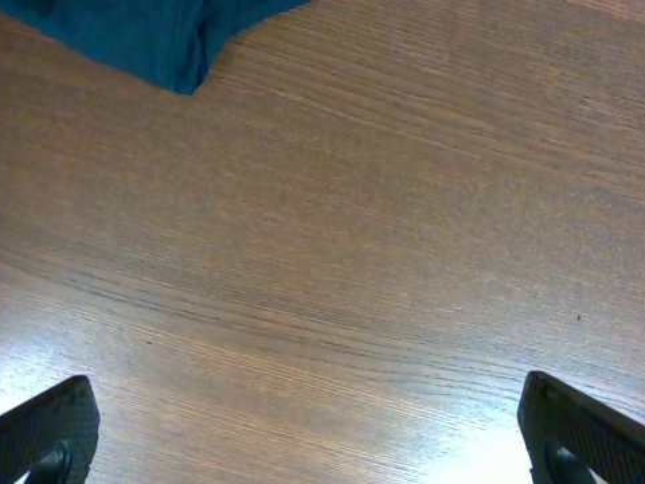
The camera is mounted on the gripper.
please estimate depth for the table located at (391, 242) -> about 30.1 cm
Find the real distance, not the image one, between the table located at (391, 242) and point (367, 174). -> about 5.0 cm
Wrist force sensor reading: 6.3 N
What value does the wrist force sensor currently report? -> The wrist force sensor reports 6.3 N.
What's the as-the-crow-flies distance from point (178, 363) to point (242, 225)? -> about 11.3 cm
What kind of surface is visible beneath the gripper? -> A brown wooden surface
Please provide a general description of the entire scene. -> The photo looks down on a brown wooden surface with visible grain, most of which is empty. A piece of dark teal fabric lies partly in view at the upper left. Two black gripper fingers are visible at the lower left and lower right corners, and bright light reflects off the surface near them.
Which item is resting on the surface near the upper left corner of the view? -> A piece of dark teal fabric
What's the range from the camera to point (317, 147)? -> about 29.3 cm
